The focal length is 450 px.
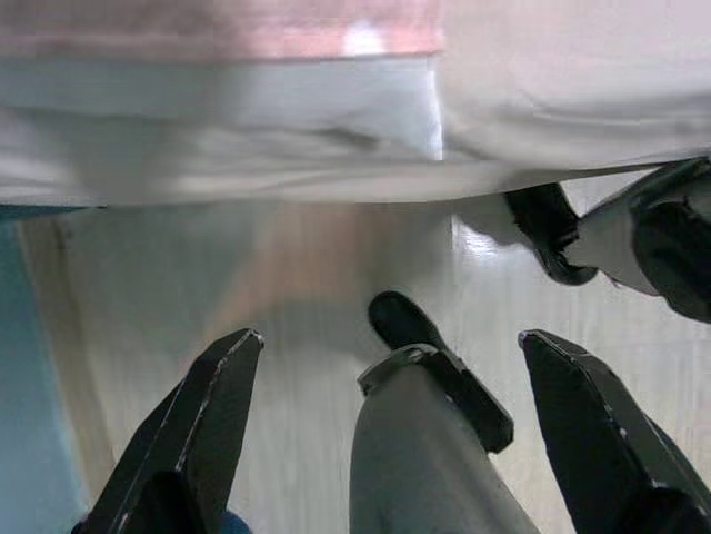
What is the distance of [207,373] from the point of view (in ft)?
0.28

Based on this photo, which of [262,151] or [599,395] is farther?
[262,151]

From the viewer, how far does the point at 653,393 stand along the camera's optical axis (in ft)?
2.17

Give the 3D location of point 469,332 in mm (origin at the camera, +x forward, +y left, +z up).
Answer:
(644, -156, -95)

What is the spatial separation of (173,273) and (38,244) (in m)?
0.18

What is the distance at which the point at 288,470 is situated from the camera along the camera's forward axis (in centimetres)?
67.1

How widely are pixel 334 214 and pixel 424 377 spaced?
368mm

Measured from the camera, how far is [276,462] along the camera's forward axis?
67.0cm

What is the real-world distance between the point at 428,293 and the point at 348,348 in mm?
138

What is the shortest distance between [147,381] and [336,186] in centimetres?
54.4

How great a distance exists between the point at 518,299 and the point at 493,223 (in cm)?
11.4

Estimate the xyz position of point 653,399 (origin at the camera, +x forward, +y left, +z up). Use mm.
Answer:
(664, -432, -198)

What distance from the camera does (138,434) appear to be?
0.08m

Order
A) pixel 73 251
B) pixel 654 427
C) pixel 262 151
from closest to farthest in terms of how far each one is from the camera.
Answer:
pixel 654 427 → pixel 262 151 → pixel 73 251

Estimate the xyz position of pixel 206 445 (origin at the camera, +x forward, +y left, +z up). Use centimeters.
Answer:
(7.6, 2.6, -3.0)

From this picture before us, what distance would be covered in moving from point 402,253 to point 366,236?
0.06 m

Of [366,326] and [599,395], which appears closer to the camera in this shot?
[599,395]

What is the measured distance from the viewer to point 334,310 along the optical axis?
0.64 meters

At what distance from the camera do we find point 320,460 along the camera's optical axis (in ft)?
2.18

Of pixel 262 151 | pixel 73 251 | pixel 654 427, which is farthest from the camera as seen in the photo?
pixel 73 251

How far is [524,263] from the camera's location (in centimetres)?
62.8

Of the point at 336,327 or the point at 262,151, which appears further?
the point at 336,327

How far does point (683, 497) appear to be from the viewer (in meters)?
0.07
